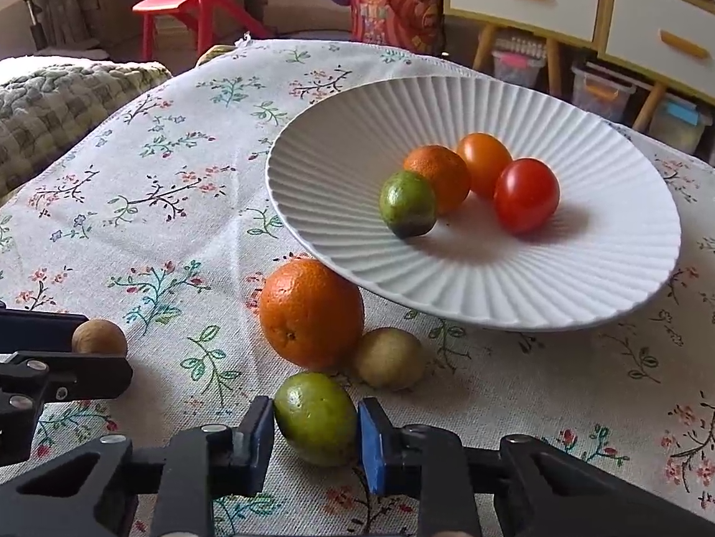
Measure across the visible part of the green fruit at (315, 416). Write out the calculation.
Physical size ≈ 2.9 cm
Edges: (315, 372), (315, 465)
Apparent size = 465 − 372 = 93 px
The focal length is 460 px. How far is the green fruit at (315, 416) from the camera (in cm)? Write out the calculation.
Distance from the camera = focal length × physical size / apparent size = 460 × 2.9 / 93 = 14.3 cm
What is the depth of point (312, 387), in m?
0.138
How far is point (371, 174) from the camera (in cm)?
24.3
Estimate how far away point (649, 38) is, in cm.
69.0
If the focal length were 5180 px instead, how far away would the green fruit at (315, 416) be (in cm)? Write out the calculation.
Distance from the camera = focal length × physical size / apparent size = 5180 × 2.9 / 93 = 161.5 cm
